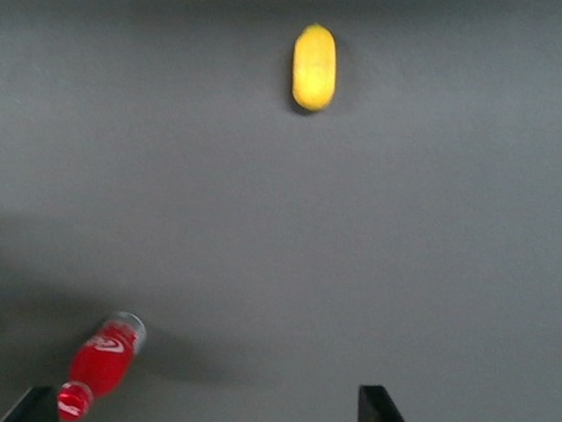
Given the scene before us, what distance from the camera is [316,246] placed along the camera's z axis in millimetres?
611

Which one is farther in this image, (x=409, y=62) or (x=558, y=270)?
(x=558, y=270)

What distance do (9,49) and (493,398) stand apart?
2.347 ft

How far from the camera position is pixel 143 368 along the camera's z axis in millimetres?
612

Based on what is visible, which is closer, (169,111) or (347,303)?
(169,111)

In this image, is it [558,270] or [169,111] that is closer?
[169,111]

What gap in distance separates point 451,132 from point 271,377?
14.23 inches

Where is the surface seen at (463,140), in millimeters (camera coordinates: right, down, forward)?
(209, -81, 610)

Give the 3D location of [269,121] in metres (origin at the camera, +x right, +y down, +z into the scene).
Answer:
(-0.015, -0.103, 0.591)

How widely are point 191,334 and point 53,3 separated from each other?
1.365ft

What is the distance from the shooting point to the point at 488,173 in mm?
617

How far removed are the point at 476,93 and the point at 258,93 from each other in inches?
9.82

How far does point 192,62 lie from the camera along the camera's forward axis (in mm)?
577

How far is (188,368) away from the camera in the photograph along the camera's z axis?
61.6cm

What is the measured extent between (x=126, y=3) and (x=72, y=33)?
0.232ft

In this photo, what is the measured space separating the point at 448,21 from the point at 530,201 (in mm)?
230

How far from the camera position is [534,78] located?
1.996 feet

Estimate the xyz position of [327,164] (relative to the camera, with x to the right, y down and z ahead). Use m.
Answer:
(0.052, -0.053, 0.601)

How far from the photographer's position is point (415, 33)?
592mm

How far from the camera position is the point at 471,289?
0.63 meters

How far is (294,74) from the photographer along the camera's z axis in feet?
1.81
